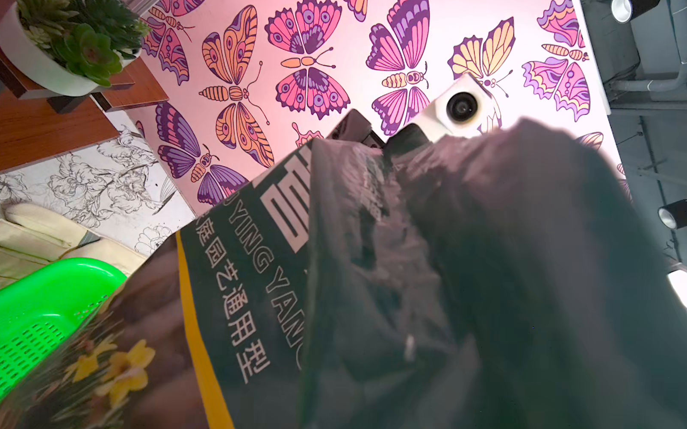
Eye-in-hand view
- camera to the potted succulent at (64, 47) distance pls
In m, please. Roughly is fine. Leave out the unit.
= 0.27
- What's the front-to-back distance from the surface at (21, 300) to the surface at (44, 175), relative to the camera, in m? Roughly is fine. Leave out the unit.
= 0.11
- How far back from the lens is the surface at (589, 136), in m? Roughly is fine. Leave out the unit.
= 0.60
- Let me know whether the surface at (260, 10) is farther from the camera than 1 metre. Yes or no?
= no
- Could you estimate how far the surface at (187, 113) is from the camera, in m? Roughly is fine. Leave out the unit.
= 0.70
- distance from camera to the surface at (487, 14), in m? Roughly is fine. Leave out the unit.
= 0.55
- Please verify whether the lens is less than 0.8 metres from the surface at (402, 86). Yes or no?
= yes
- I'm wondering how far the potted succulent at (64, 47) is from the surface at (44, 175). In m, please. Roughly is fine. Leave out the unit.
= 0.32
